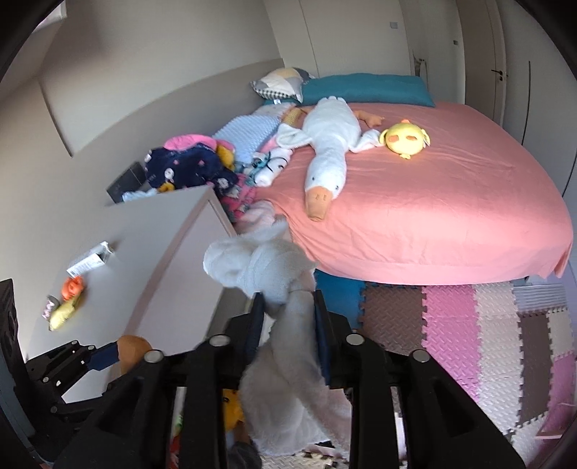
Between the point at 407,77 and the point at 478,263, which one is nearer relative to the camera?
the point at 478,263

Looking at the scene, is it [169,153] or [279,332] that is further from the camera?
[169,153]

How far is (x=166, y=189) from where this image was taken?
1.850 ft

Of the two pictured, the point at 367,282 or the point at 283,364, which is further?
the point at 367,282

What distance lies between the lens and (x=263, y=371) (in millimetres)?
74

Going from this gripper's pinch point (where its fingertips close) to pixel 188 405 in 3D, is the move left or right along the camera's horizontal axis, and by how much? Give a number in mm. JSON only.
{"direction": "left", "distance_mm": 29}

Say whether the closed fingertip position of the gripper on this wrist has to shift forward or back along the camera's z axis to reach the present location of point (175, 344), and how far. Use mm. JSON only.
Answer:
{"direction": "forward", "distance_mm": 163}

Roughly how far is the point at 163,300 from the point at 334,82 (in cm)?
184.4

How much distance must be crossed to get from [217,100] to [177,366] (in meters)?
1.38

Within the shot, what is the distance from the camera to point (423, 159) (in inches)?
29.87

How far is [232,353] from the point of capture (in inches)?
2.89

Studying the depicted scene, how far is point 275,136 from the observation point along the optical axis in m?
0.94

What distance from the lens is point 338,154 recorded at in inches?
28.52

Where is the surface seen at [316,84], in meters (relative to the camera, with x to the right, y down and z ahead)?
(0.222, -1.273, 1.437)

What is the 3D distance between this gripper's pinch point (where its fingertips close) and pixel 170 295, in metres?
0.25

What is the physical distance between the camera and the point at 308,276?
117 mm

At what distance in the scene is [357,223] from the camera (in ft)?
2.33

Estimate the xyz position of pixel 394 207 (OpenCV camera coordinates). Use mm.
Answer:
(340, -115, 652)

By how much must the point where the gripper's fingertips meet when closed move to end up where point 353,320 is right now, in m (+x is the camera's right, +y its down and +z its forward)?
(0.276, 0.292, 0.750)

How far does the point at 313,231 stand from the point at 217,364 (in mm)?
720

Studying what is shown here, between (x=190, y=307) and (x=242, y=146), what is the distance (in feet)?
2.27

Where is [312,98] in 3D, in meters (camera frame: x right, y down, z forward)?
(0.183, -1.123, 1.441)

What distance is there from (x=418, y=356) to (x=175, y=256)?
1.067 ft

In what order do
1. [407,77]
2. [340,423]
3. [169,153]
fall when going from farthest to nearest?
[407,77] > [169,153] > [340,423]

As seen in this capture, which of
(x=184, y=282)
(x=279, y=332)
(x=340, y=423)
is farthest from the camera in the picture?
(x=184, y=282)

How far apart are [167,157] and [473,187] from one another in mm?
1103

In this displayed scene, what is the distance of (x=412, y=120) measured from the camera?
1.04m
